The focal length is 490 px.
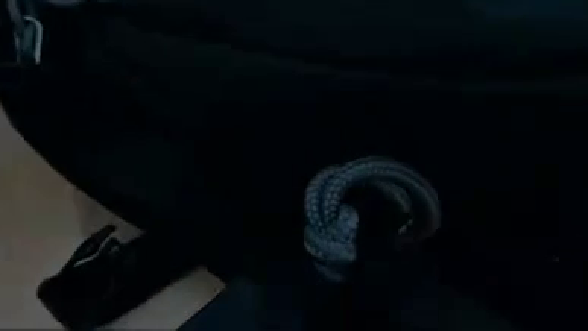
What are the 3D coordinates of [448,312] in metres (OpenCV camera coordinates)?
(0.020, 0.019, 0.065)

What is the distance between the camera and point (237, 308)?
0.07 m

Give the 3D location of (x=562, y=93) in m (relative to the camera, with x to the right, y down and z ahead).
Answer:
(0.061, -0.016, 0.114)

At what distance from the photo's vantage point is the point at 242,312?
63 millimetres

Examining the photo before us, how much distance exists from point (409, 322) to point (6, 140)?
213 millimetres

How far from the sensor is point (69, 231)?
20.3 centimetres

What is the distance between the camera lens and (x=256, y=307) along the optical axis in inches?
2.54

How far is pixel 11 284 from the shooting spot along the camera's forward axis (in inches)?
7.57

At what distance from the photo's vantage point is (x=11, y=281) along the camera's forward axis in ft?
0.63

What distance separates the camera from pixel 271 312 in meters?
0.06

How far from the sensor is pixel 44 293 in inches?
7.34

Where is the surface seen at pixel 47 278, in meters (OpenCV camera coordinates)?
(-0.099, 0.045, 0.194)

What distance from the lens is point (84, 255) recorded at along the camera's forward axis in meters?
0.19
